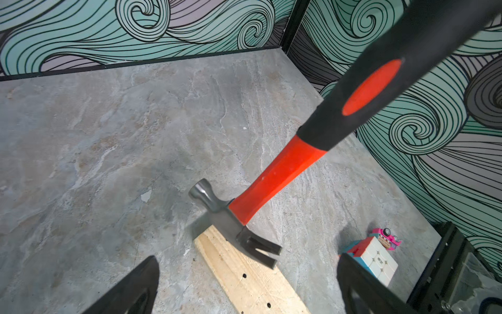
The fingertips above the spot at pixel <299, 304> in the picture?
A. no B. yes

B

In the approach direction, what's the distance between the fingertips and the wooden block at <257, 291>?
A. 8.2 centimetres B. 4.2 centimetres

A

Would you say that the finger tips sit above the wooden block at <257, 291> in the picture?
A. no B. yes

B

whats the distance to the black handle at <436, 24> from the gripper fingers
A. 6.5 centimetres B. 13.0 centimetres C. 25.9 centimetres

B

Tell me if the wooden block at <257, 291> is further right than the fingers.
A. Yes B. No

A

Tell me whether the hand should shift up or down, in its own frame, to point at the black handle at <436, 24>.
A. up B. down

A

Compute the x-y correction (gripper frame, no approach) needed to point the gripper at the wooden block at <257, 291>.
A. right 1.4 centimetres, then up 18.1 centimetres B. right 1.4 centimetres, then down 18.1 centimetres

B

